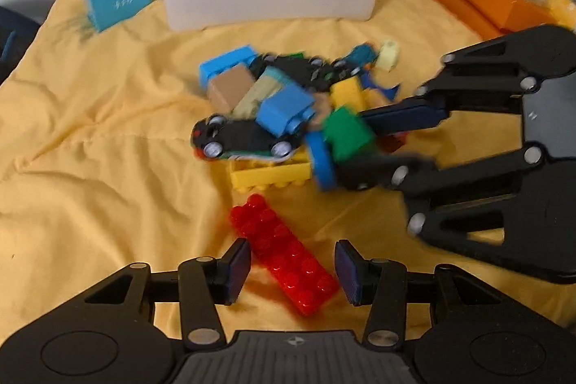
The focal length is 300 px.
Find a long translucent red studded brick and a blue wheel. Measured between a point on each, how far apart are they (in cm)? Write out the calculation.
Long translucent red studded brick: pixel (283, 253), depth: about 15.7 cm
Blue wheel: pixel (321, 159), depth: about 17.6 cm
Gap in the image plane: about 5.5 cm
Depth gap = 17.6 - 15.7 = 1.9 cm
Straight-line distance = sqrt(gap in the image plane^2 + depth gap^2) = sqrt(5.5^2 + 1.9^2) = 5.8 cm
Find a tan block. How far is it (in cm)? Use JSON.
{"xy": [230, 86], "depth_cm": 20.9}
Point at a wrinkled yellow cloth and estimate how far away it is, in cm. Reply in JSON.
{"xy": [89, 149], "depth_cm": 19.9}
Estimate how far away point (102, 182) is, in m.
0.184
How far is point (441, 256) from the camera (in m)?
0.179
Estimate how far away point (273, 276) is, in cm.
15.9
